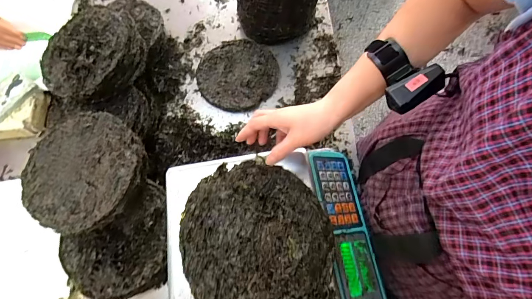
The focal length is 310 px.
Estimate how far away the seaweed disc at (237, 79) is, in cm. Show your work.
Opposite edges: (195, 75), (280, 75)
Physical size ≈ 20.9 cm
Apparent size = 280 - 195 = 85 px
Distance = focal length * physical size / apparent size = 310 * 20.9 / 85 = 76.2 cm
